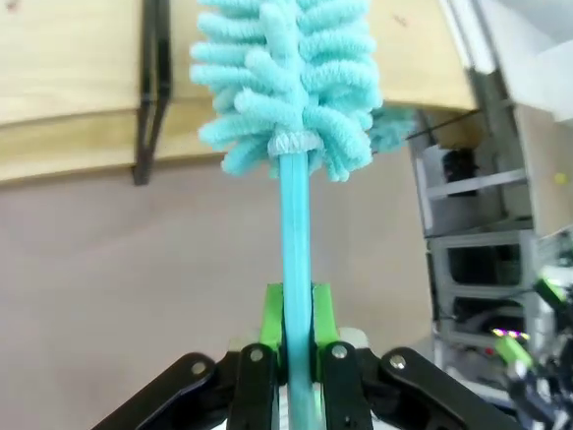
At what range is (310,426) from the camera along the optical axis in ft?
0.379

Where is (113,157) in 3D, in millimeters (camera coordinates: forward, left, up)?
(402, 214, 70)

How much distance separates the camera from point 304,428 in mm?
115

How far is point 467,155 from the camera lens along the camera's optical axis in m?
2.221

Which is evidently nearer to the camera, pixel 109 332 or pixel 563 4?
pixel 109 332

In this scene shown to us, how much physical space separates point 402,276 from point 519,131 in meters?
1.023

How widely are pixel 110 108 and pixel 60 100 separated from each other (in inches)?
1.66

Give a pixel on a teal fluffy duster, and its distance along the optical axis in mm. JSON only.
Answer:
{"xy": [286, 71], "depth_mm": 104}

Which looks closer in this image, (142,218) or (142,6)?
(142,6)

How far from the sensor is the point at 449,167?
82.93 inches

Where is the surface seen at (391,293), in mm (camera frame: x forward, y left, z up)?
(756, -233, -175)

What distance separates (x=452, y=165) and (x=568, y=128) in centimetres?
81.1

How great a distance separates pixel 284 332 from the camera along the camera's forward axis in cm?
12.0

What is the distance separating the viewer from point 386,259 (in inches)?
29.87

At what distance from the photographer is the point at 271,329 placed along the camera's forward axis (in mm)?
116

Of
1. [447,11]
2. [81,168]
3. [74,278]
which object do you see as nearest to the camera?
[81,168]

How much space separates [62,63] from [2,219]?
39.1 centimetres

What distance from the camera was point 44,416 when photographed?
44.4 centimetres
